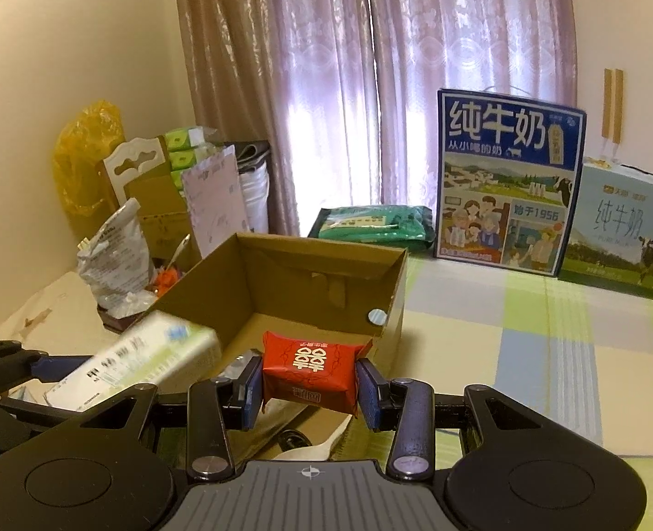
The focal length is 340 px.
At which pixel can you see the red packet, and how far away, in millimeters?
(310,368), 131 millimeters

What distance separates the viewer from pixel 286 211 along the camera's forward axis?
1698mm

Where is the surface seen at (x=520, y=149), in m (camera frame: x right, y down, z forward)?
(0.282, -0.170, 0.422)

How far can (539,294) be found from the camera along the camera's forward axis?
46.7 cm

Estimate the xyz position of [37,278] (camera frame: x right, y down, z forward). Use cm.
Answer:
(-128.2, 3.7, 113.0)

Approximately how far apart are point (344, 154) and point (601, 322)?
1.307 meters

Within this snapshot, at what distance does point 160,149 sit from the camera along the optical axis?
1336 mm

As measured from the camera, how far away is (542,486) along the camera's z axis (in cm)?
4.3

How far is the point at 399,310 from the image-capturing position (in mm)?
338

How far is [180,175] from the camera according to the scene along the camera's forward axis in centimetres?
103.7

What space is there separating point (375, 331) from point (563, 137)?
39.1cm

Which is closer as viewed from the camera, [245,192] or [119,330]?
[119,330]

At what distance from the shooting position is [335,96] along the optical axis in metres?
1.397

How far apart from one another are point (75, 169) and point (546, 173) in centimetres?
148.1

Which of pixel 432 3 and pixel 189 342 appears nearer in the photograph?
pixel 189 342

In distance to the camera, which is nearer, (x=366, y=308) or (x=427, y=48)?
(x=366, y=308)

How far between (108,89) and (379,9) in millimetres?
1289

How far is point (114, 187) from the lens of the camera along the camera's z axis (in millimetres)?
1115
